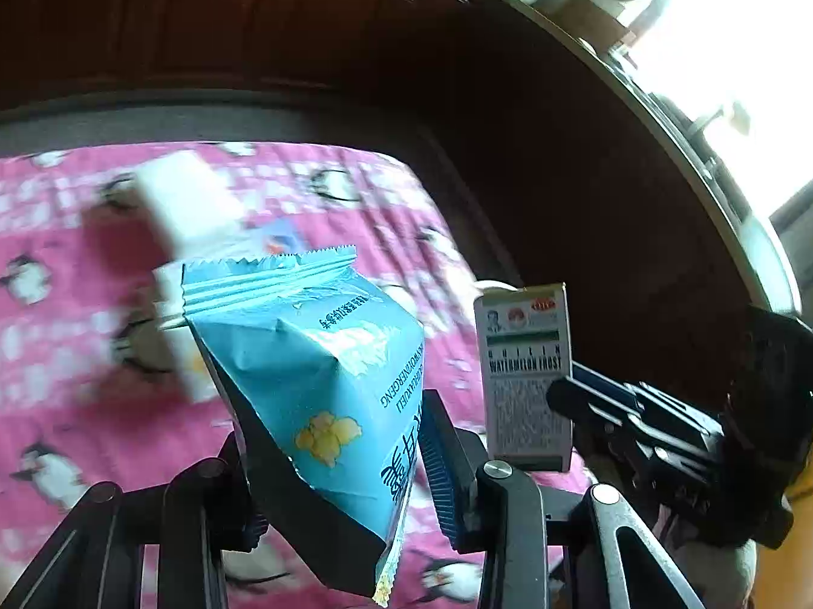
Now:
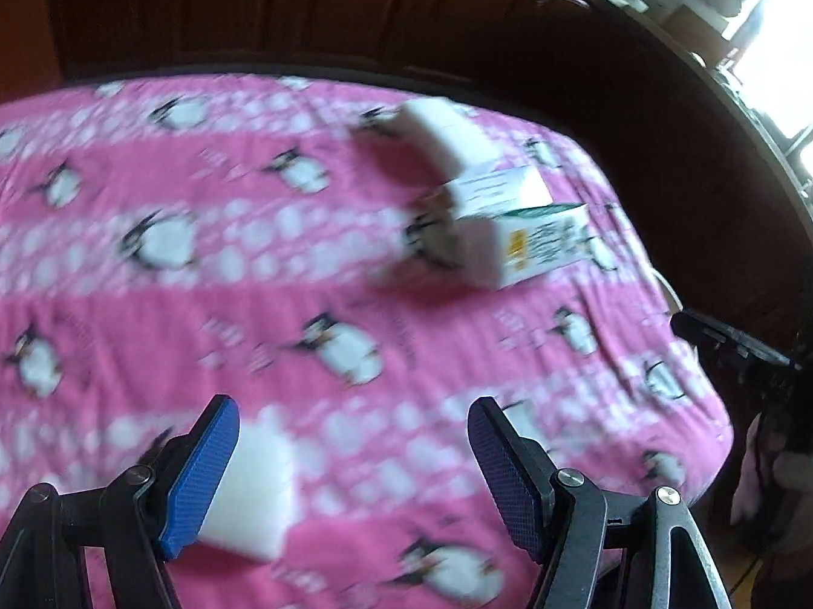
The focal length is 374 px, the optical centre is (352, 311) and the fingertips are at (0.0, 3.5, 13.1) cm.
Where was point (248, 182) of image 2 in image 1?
out of view
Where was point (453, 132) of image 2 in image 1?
[176, 202]
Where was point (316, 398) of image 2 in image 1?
[38, 523]
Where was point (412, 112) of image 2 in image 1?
[141, 181]
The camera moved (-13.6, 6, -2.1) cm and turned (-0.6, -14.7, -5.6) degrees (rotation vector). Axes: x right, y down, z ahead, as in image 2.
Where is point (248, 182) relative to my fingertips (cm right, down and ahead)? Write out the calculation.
Same point in image 1: out of view, so can't triangulate
Depth by eye ≈ 24.9 cm
Right of the camera ≈ -7.5 cm
Down from the camera ≈ -9.3 cm
Offset = (right, down, depth) - fingertips = (-7.5, -9.3, 24.9) - (0.0, 3.5, 13.1) = (-7.5, -12.8, 11.8) cm
Is that point where the fingertips would close? no
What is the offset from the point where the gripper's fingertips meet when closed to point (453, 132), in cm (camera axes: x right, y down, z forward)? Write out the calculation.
Same point in image 1: (176, 202)
Lens distortion: too large to triangulate
Depth by eye ≈ 28.3 cm
Right of the camera ≈ 8.6 cm
Down from the camera ≈ -15.3 cm
Offset = (right, down, depth) - fingertips = (8.6, -15.3, 28.3) - (0.0, 3.5, 13.1) = (8.6, -18.8, 15.2) cm
Is that point where the fingertips would close? no
